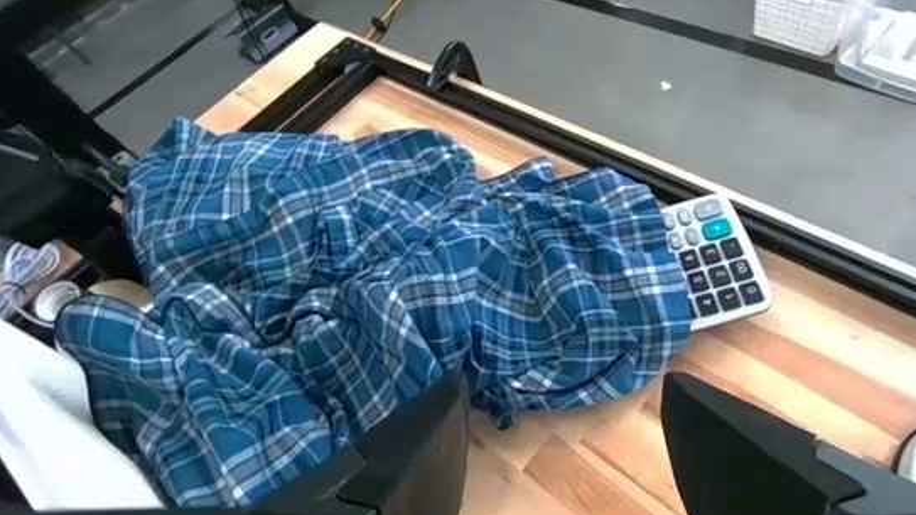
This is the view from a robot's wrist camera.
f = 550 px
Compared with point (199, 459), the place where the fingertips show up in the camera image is higher.
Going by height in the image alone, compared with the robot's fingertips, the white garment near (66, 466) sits lower.
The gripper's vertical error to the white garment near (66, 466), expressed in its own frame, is 5.2 in down.
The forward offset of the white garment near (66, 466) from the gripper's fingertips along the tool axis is 5.9 in.
